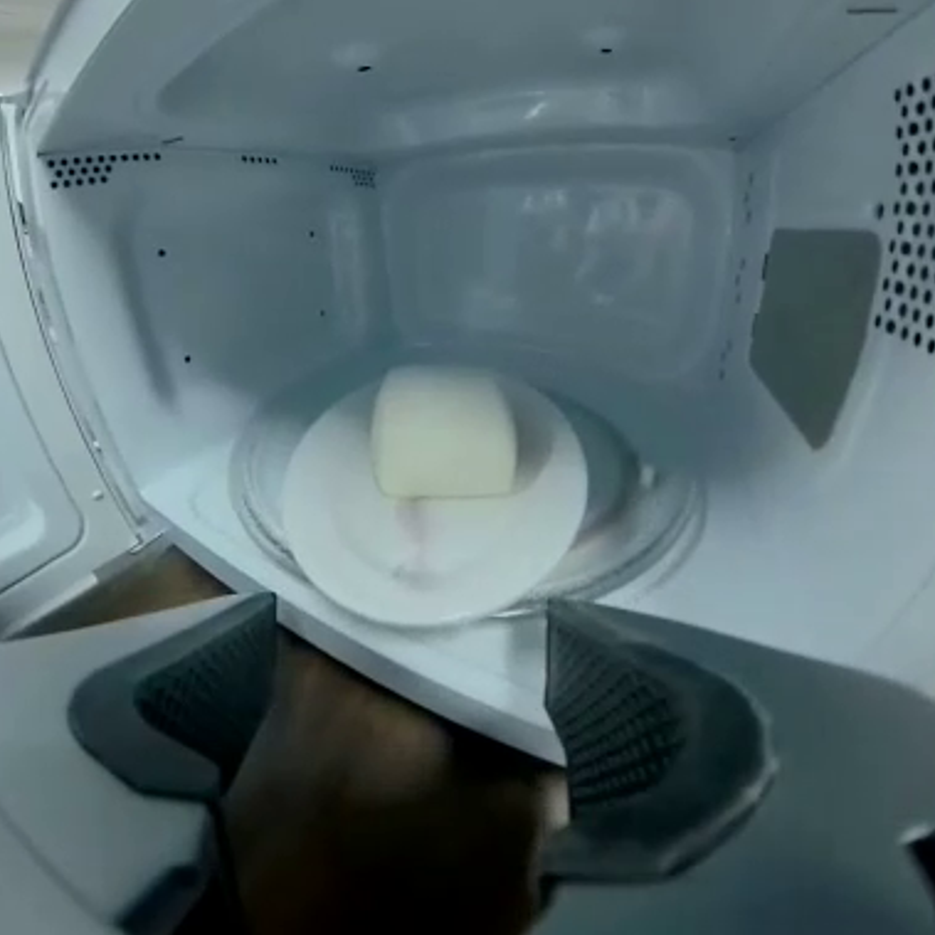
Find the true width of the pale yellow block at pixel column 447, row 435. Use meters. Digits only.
0.058
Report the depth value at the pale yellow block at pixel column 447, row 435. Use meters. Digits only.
0.145
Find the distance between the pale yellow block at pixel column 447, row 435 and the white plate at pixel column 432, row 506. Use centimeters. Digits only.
2.9
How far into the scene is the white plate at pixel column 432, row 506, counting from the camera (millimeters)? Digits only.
147
